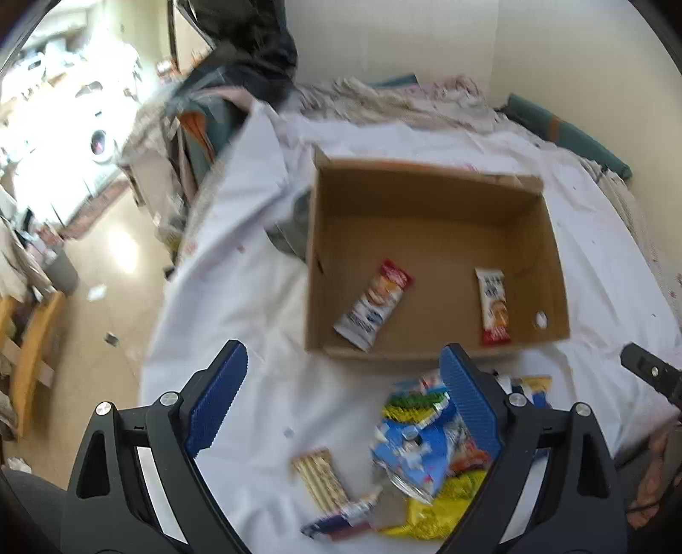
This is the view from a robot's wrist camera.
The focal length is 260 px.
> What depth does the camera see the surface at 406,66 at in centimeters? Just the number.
125.2
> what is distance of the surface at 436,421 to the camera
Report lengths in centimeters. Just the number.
15.8
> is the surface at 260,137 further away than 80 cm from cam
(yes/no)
No
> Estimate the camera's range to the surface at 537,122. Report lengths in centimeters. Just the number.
93.7
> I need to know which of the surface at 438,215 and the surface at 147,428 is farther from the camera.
surface at 438,215
